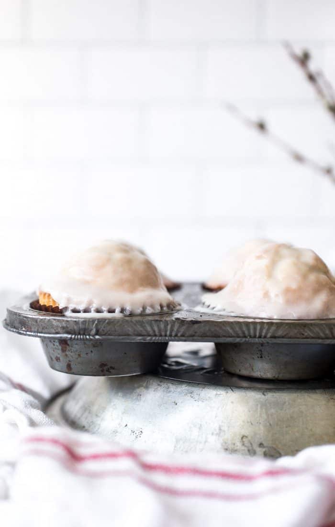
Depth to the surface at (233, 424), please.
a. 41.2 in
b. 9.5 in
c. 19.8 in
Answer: c.
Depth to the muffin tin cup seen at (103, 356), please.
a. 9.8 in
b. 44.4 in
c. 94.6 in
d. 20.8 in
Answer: d.
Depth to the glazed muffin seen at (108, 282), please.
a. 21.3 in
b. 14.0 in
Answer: a.
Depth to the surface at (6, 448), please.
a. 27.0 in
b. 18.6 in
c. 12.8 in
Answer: b.
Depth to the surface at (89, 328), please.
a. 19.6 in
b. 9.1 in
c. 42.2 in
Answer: a.
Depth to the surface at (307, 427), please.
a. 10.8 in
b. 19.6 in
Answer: b.
